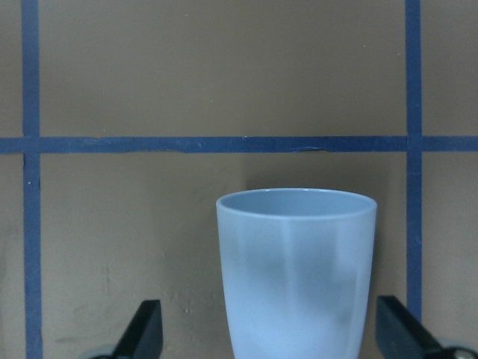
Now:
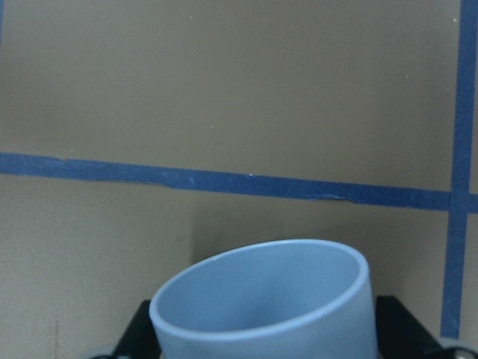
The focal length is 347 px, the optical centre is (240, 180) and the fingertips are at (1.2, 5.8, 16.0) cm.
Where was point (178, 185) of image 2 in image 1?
[190, 149]
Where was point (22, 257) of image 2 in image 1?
[75, 216]
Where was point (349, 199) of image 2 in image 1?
[325, 149]
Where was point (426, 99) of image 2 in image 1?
[382, 63]
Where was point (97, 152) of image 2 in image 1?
[124, 130]
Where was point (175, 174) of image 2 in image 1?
[186, 142]
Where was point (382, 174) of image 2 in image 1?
[350, 127]
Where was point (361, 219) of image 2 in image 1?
[335, 164]
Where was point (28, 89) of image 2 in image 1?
[65, 86]
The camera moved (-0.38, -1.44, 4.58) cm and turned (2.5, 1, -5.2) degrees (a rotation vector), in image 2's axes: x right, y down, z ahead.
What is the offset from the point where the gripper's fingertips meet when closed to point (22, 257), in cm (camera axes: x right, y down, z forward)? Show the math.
In image 1: (75, 216)
Lens distortion: small
Without the rotation = (75, 216) rotated by (-2.5, -1, 5.2) degrees = (63, 216)
Disparity in x = 63 - 22 = 41 px
Pixels from centre = 63 - 240 = -177 px
Depth = (focal length * move right - pixels from centre * move ahead) / disparity = (347 * (-0.38) - (-177) * 4.58) / 41 = (-131.86 - (-810.66)) / 41 = 678.8 / 41 = 16.6 cm
Right of the camera = (x - centre x) * depth / focal length = (22 - 240) * 16.6 / 347 = -10.4 cm
Down from the camera = (y - centre y) * depth / focal length = (257 - 180) * 16.6 / 347 = 3.7 cm
From the fingertips = (right, down, depth) - fingertips = (-10.4, 3.7, 16.6) - (1.2, 5.8, 16.0) = (-11.6, -2.1, 0.6) cm
Is that point where the fingertips would close? no
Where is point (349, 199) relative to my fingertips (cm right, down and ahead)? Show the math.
In image 1: (325, 149)
Lens distortion: small
Without the rotation = (325, 149) rotated by (-2.5, -1, 5.2) degrees = (320, 172)
Disparity in x = 320 - 349 = -29 px
Pixels from centre = 320 - 240 = 80 px
Depth = (focal length * move right - pixels from centre * move ahead) / disparity = (347 * (-0.38) - 80 * 4.58) / (-29) = (-131.86 - 366.4) / (-29) = -498.26 / (-29) = 17.2 cm
Right of the camera = (x - centre x) * depth / focal length = (349 - 240) * 17.2 / 347 = 5.4 cm
Down from the camera = (y - centre y) * depth / focal length = (199 - 180) * 17.2 / 347 = 0.9 cm
From the fingertips = (right, down, depth) - fingertips = (5.4, 0.9, 17.2) - (1.2, 5.8, 16.0) = (4.2, -4.9, 1.2) cm
Is that point where the fingertips would close? no
